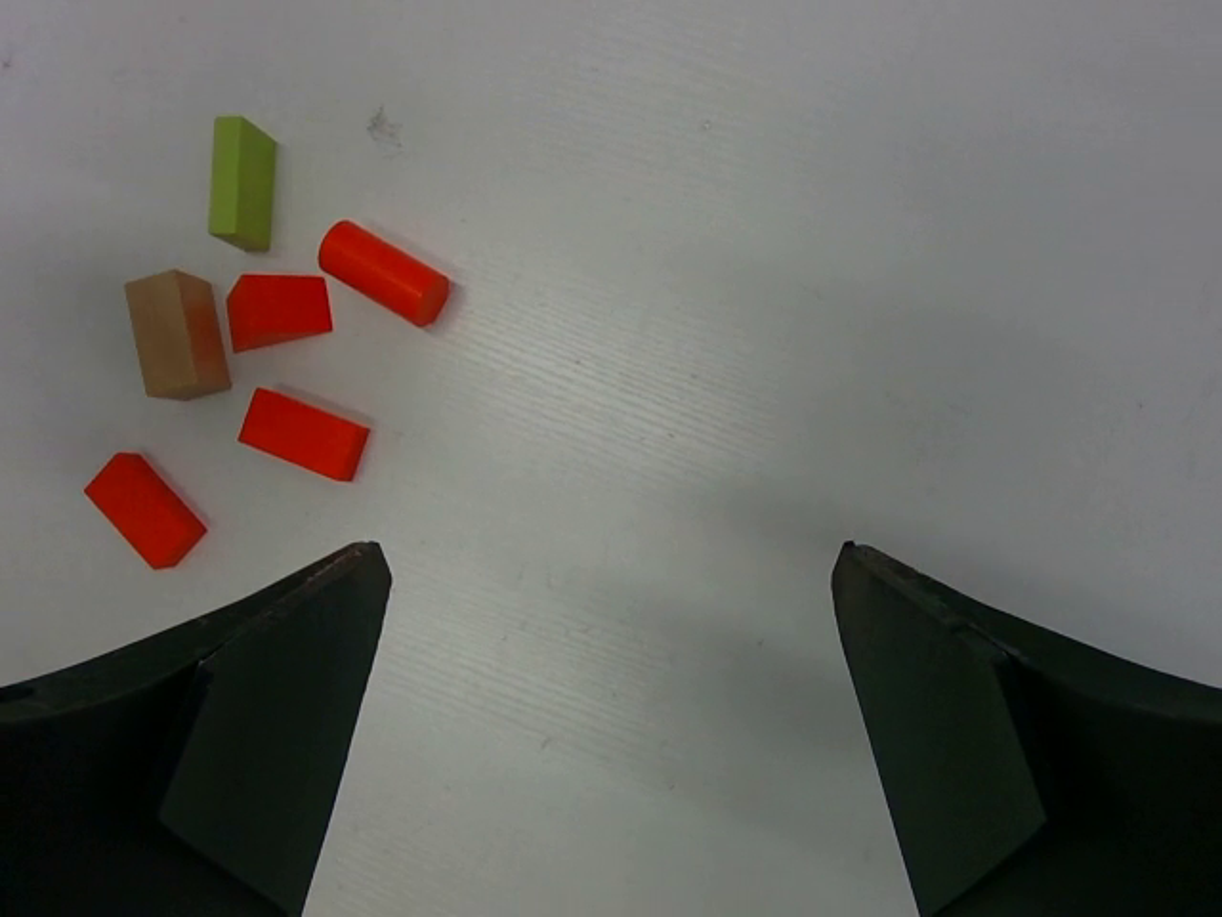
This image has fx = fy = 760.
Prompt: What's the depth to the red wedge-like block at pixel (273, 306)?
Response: 12.5 inches

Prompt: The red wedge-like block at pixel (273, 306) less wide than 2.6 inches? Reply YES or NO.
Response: YES

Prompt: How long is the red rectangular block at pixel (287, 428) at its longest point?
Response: 2.1 inches

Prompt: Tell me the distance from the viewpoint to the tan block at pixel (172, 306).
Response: 12.3 inches

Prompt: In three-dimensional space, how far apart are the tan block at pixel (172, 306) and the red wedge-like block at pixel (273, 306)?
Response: 1.6 inches

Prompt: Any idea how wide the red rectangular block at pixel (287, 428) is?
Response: 1.0 inches

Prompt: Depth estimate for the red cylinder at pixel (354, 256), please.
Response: 12.0 inches

